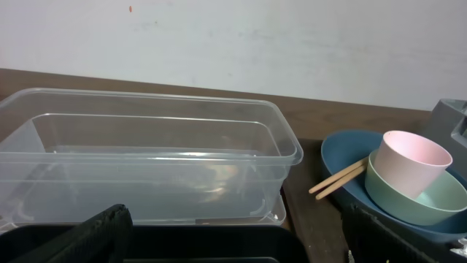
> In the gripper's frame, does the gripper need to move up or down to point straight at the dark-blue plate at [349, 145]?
down
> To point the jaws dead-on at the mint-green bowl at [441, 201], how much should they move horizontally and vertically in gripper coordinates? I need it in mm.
right 281 millimeters / down 152 millimeters
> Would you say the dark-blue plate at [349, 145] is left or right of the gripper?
right
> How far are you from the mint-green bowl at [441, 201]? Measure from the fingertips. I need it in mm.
365 millimeters
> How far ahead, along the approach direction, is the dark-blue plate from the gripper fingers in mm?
283 millimeters
